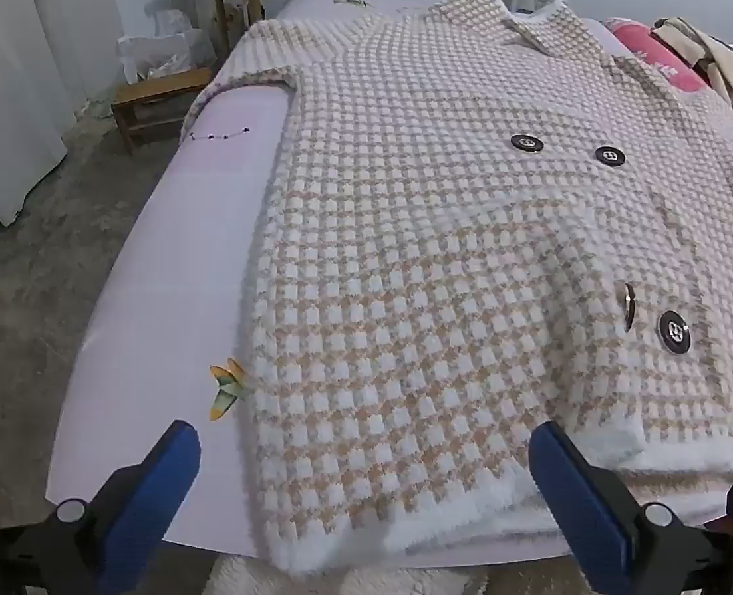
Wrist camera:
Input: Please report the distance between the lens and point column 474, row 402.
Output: approx. 0.164 metres
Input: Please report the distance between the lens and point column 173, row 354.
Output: approx. 0.194 metres
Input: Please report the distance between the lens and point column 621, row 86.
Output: approx. 0.381 metres
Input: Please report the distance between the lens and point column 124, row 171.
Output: approx. 0.973 metres
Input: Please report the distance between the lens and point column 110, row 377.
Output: approx. 0.189 metres
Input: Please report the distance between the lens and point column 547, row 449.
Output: approx. 0.092 metres
